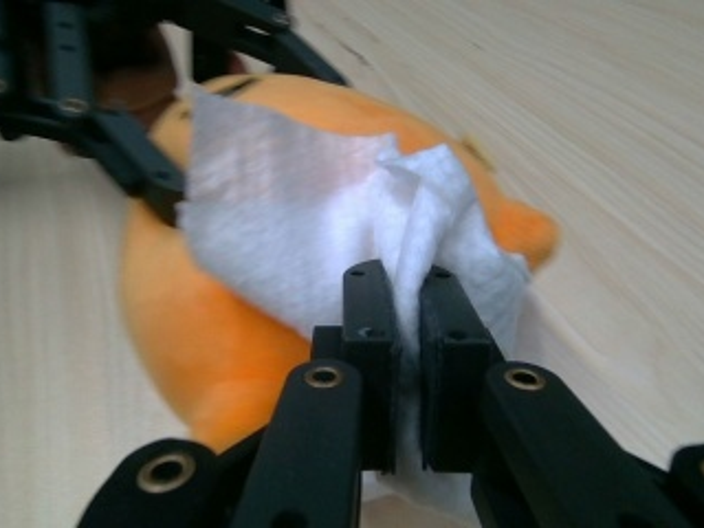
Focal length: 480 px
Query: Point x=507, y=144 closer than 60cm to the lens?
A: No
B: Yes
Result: B
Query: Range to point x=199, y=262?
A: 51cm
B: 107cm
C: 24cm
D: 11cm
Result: D
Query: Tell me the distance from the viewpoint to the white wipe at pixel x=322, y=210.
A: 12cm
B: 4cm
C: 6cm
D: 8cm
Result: A
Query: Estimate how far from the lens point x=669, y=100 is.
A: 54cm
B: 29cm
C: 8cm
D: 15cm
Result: B
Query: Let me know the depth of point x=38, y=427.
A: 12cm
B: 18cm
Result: B
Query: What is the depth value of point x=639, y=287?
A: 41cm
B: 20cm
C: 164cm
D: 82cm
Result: B
